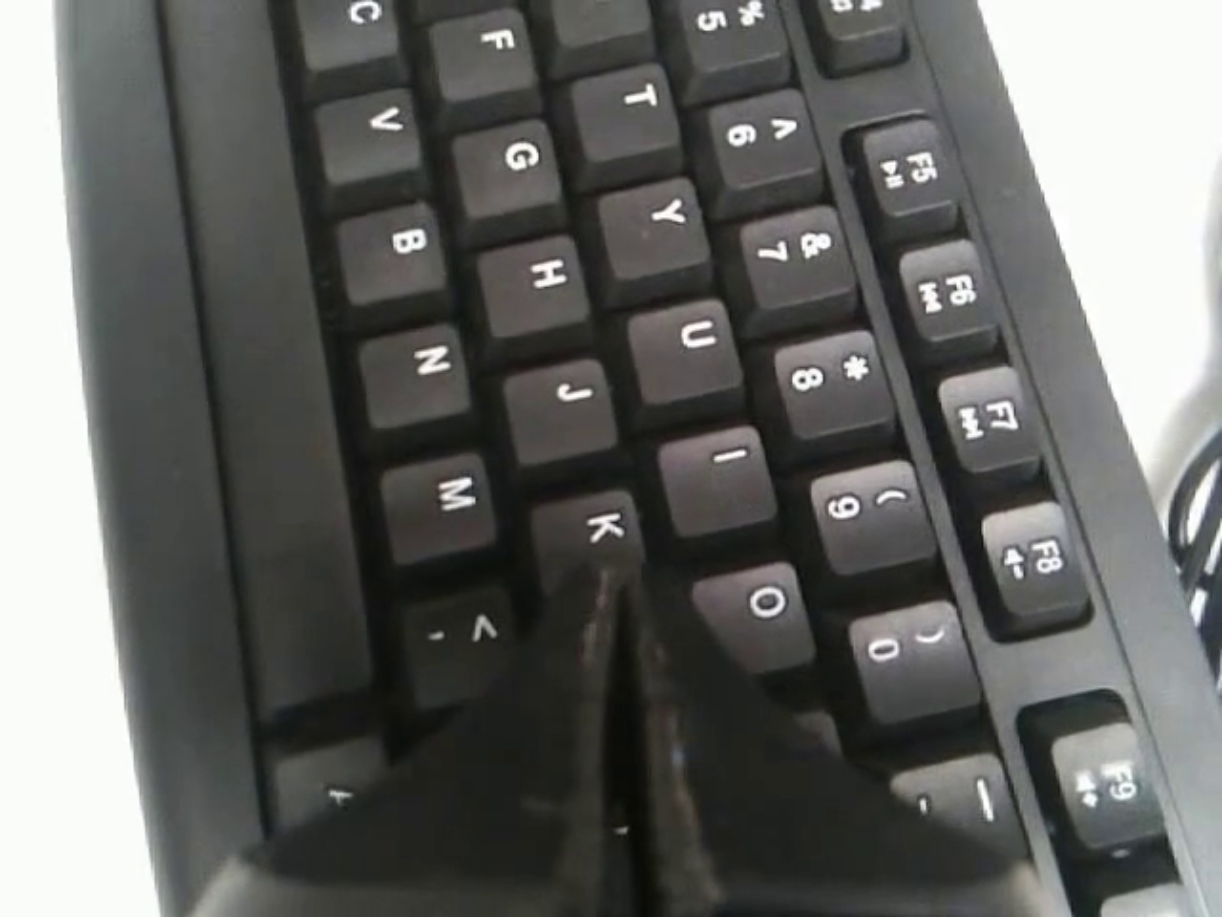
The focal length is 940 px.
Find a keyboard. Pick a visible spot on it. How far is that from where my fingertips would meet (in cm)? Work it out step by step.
Where the fingertips would meet: at (621, 684), depth ≈ 12.0 cm
Keyboard: at (482, 297), depth ≈ 13.7 cm
Ahead = object depth - fingertip depth = 13.7 - 12.0 = 1.7 cm
Right of the fingertips ≈ -2.0 cm
Down from the fingertips ≈ -5.2 cm
Straight-line distance = sqrt(ahead^2 + right^2 + down^2) = sqrt(1.7^2 + (-2.0)^2 + (-5.2)^2) = 5.8 cm
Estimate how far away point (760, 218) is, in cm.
13.9
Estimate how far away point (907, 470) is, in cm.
12.9
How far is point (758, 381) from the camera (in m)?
0.134
